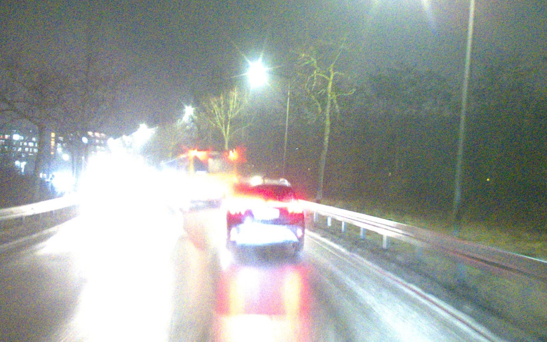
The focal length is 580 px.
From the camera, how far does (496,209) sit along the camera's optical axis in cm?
2814

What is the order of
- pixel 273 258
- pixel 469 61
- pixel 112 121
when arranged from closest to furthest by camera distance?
pixel 273 258 < pixel 469 61 < pixel 112 121

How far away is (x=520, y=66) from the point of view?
36.7 metres

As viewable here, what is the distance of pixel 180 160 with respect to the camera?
3734 cm

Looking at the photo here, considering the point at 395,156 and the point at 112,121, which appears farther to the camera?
the point at 395,156

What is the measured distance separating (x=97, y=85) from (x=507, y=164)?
82.6ft

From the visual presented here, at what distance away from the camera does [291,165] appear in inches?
451

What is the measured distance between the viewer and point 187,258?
453 inches

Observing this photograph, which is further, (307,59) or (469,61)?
(307,59)

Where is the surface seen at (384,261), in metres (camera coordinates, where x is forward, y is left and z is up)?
(10.93, -2.13, -1.64)

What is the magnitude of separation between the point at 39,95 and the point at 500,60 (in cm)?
2629

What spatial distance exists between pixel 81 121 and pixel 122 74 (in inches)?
139

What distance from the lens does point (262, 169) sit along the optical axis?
37.6 feet

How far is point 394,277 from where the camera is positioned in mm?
9188

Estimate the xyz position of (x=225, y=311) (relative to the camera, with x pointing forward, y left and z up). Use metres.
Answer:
(7.09, 0.59, -1.65)

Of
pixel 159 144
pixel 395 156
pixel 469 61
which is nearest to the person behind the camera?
pixel 469 61

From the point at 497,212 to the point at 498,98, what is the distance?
383 inches

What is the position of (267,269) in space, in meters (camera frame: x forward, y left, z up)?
(10.89, 0.11, -1.78)

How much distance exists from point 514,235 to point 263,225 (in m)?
12.1

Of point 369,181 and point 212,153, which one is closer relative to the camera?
point 212,153

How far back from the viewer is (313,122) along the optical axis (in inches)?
918

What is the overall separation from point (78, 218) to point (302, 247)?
14.1 meters

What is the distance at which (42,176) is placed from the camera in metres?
21.4
